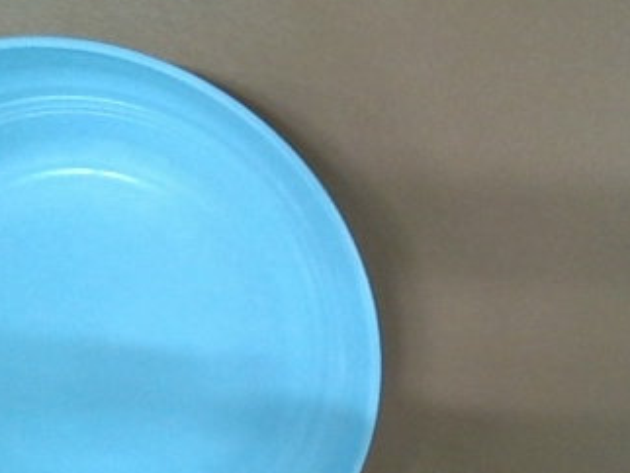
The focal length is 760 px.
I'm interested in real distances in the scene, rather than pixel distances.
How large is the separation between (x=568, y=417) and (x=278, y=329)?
105 mm

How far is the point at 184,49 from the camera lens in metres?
0.244

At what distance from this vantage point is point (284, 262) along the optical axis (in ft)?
0.801

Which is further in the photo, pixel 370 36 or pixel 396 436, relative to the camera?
pixel 396 436

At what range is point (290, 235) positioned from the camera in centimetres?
24.0

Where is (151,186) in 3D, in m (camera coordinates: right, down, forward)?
(-0.052, -0.016, 0.246)

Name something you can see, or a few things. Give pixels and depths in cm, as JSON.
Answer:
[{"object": "blue plate", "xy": [59, 333], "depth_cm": 25.7}]

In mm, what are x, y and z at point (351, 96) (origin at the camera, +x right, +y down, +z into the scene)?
(12, -45, 244)

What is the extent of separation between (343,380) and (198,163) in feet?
0.273

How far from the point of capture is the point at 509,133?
24.2 centimetres

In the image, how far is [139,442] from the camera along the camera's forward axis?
0.856ft

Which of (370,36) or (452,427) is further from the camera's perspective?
(452,427)

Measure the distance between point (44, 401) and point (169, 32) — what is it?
130 millimetres

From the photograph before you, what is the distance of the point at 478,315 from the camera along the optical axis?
9.97 inches

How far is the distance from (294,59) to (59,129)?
7.7 centimetres

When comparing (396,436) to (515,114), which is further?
(396,436)

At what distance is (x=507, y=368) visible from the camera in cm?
25.6

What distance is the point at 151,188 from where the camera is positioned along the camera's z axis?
247 mm
